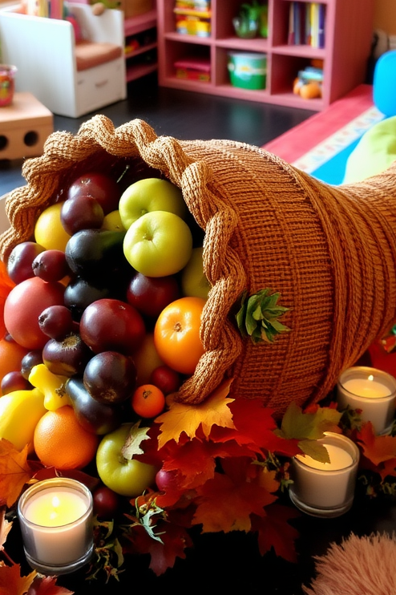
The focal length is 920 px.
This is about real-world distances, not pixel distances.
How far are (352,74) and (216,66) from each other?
2.36 feet

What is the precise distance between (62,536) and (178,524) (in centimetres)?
11

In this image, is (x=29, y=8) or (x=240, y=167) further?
(x=29, y=8)

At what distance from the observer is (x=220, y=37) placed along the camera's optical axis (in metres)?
4.81

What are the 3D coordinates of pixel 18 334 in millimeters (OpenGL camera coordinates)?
(-186, -38, -962)

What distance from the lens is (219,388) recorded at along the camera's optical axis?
33.7 inches

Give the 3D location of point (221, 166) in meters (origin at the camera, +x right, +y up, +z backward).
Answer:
(0.02, 0.13, -0.89)

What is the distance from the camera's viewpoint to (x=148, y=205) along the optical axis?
88 centimetres

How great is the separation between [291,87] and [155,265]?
4.17 metres

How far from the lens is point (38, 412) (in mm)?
945

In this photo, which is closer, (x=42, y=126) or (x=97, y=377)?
(x=97, y=377)

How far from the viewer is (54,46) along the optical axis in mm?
4311

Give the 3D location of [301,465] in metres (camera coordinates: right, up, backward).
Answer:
(0.11, -0.17, -0.96)

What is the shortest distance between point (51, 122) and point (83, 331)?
3.24m

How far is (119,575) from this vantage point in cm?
90

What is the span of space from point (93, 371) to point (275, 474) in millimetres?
234

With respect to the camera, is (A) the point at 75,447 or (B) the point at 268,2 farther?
(B) the point at 268,2

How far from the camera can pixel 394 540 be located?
0.92 meters

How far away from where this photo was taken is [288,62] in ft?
15.7

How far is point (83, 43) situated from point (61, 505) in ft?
13.2

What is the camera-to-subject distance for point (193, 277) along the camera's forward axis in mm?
881
